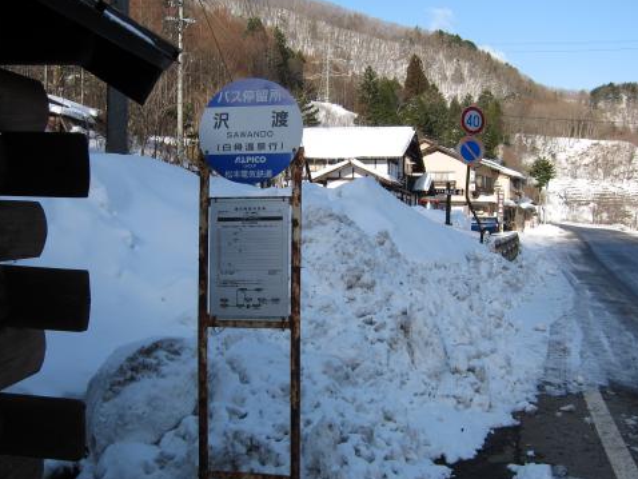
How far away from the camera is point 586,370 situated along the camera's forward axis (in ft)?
24.7

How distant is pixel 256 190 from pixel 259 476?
8.76 metres

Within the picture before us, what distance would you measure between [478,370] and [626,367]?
2.49 metres

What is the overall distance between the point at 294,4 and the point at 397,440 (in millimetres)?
51578

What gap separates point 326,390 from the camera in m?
4.86

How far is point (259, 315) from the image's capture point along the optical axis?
10.9 ft

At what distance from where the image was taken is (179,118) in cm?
2459

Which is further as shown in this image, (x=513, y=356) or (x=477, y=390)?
(x=513, y=356)

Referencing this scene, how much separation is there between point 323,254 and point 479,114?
254 inches

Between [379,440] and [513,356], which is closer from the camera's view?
[379,440]

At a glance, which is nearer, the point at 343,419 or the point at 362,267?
the point at 343,419

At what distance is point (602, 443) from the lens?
522 cm

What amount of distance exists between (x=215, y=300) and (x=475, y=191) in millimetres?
61030

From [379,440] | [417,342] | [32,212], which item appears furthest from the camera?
[417,342]

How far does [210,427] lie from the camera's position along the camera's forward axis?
4.07 metres

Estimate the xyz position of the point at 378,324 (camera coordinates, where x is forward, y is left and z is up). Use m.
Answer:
(6.54, -0.63, -0.90)

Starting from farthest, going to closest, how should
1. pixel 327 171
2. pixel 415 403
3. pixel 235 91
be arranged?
1. pixel 327 171
2. pixel 415 403
3. pixel 235 91

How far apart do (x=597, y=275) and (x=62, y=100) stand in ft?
59.4

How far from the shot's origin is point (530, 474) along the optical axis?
455 centimetres

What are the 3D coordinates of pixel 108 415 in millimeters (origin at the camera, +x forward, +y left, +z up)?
(4165, 1404, -1178)

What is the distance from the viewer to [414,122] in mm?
73754

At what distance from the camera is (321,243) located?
832cm

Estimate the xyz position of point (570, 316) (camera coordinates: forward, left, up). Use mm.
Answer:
(10985, -4461, -1373)
